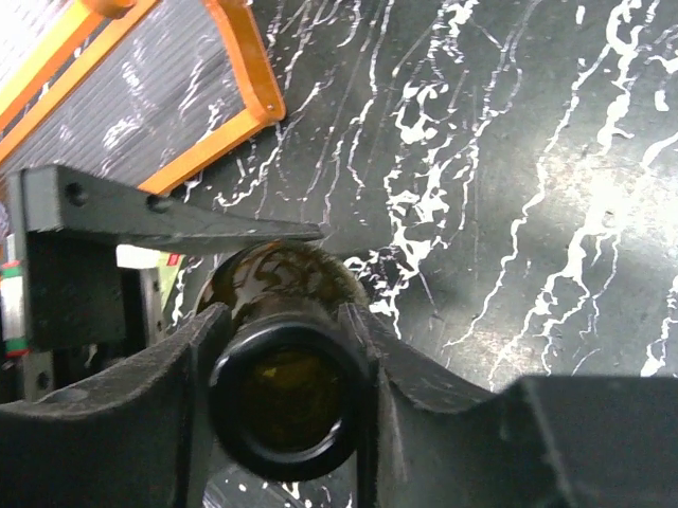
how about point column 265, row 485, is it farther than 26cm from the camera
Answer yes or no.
yes
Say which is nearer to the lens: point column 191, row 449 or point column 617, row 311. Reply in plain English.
Point column 191, row 449 is the nearer one.
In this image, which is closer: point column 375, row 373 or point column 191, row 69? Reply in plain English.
Point column 375, row 373, I think.
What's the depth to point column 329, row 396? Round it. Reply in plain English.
The camera is 11cm from point column 329, row 396.
